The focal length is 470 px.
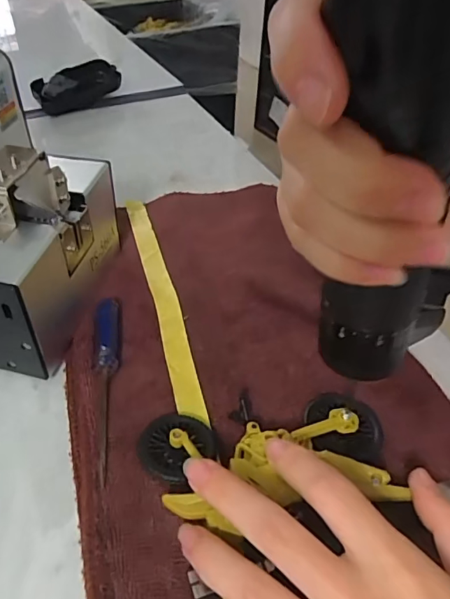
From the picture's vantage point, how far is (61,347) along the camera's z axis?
11.32 inches

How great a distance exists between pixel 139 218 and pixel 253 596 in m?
0.279

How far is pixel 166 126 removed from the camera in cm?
53.5

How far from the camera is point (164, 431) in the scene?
24.1 cm

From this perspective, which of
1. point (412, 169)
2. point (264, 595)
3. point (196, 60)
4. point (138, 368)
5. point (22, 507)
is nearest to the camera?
point (412, 169)

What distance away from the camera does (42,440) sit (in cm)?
24.3

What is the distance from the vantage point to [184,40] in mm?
1229

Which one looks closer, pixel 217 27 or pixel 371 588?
pixel 371 588

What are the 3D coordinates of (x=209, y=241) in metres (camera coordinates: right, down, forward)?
(-0.013, -0.045, 0.363)

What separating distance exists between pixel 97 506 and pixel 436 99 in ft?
0.682

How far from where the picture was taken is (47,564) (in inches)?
8.06

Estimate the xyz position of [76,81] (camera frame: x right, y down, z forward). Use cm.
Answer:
(-17.9, -26.2, 54.5)

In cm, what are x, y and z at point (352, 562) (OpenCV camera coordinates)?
(4.3, 9.2, 17.4)

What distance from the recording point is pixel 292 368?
0.282 m

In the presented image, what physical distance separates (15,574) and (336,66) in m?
0.229

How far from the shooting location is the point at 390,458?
244mm

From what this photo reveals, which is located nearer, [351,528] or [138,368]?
[351,528]

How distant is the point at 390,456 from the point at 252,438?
0.069 metres

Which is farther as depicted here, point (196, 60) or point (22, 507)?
point (196, 60)

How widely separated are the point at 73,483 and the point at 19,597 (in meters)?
0.051

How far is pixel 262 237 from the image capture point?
0.375 meters

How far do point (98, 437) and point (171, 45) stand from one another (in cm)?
121.6

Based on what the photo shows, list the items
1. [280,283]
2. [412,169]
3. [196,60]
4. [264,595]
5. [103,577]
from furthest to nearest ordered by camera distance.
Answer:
[196,60] > [280,283] > [103,577] > [264,595] > [412,169]
